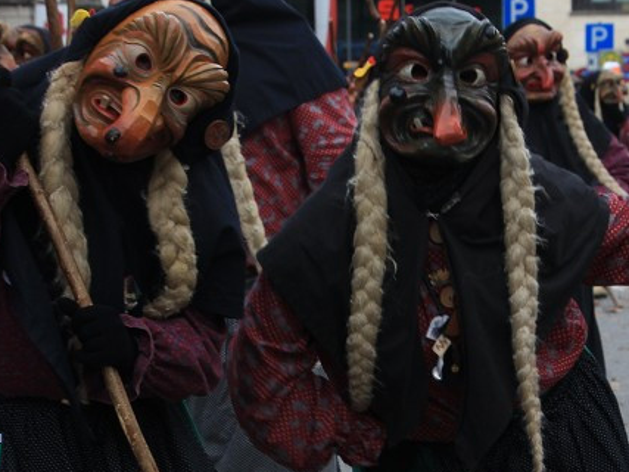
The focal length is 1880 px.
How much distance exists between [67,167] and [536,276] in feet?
2.93

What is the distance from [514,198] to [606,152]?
14.2 ft

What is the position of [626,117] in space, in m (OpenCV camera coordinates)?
(2.40, -0.91, 14.48)

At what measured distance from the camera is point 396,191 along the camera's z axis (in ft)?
11.5

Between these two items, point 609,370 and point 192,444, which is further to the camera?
point 609,370

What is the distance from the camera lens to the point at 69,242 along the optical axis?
3.32m

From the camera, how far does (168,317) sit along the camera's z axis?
343cm

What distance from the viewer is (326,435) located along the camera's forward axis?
3.53 meters

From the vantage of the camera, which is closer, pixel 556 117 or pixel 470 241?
pixel 470 241

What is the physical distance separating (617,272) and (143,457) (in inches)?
42.1

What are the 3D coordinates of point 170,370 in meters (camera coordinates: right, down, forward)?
(-0.26, 0.24, 3.35)

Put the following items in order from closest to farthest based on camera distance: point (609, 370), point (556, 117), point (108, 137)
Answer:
point (108, 137), point (556, 117), point (609, 370)

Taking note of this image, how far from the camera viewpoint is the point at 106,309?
10.6ft

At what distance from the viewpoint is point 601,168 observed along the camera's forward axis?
7244mm

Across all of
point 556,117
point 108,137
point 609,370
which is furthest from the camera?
point 609,370

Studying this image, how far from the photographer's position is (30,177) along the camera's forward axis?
3.26 meters

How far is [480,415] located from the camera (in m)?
3.48

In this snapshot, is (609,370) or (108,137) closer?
(108,137)

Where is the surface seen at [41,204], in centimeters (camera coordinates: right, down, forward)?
(-47, -5, 324)

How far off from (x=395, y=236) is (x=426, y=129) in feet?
0.68

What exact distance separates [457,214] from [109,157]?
67 centimetres

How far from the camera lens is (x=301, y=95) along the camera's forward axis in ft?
16.7

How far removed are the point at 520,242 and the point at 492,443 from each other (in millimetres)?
381
